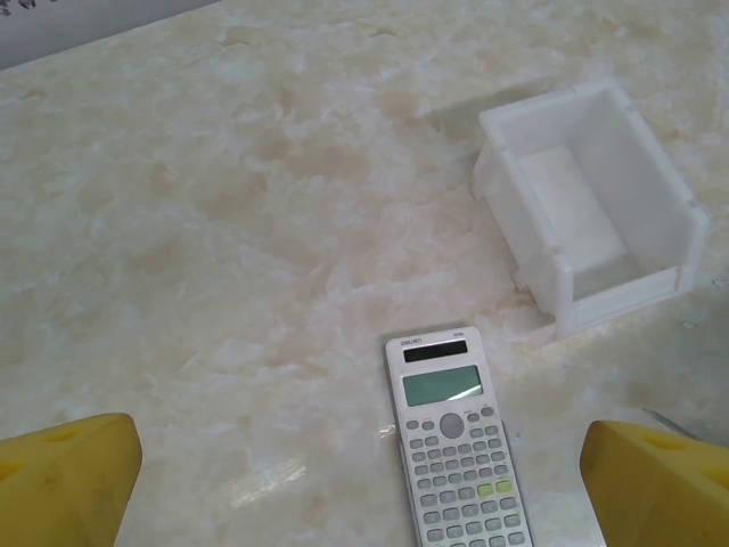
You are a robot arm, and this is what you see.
Measured only along the gripper's pointing direction, how far away from the fingertips is the calculator (inches)? Return JSON. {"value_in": 7.0}
Where do I need to move, side to side and up and down, to be pointing at the calculator (inches)? Return JSON. Use signs: + is right and up. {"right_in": 2.8, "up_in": -7.4}
Tool tip moves 5 inches along its heading. Still short of the bin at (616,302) afterwards? Return JSON. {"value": true}
Align with the bin: left or right? Return JSON. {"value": "right"}
